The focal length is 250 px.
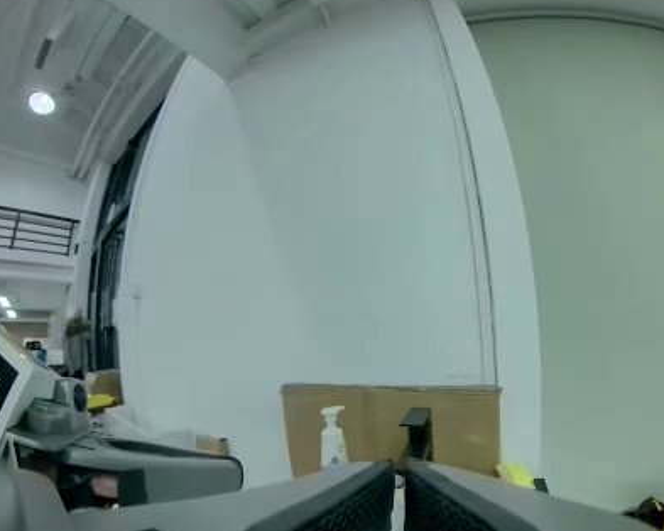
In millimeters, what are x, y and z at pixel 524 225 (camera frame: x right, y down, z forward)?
(412, -111, 470)

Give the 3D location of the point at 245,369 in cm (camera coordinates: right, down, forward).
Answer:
(-31.4, 34.5, 85.1)

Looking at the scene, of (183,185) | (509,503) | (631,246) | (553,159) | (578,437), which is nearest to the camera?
(509,503)

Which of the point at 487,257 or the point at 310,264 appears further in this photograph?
the point at 310,264

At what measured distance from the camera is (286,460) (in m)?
0.68

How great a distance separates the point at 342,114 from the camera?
91.4cm

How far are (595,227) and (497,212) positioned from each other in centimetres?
39.2

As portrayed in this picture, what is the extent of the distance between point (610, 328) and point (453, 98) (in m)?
0.82

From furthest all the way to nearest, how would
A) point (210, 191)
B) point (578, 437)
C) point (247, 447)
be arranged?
point (210, 191), point (247, 447), point (578, 437)

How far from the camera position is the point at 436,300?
0.56 meters

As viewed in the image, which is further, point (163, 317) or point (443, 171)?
point (163, 317)

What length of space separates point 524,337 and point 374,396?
37.6 centimetres

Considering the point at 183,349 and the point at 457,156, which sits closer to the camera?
the point at 457,156

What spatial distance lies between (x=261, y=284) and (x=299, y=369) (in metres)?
0.33

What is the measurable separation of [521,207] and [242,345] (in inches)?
37.02

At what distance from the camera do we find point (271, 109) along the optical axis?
1.18 metres

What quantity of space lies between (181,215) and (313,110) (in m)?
0.87

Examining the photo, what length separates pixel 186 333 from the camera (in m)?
1.12

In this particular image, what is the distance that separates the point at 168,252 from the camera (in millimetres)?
1393

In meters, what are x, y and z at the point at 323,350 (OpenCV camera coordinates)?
(-0.030, 0.235, 0.695)

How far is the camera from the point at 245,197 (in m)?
1.07

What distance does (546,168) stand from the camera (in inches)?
25.61

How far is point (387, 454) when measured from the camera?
1.600 ft
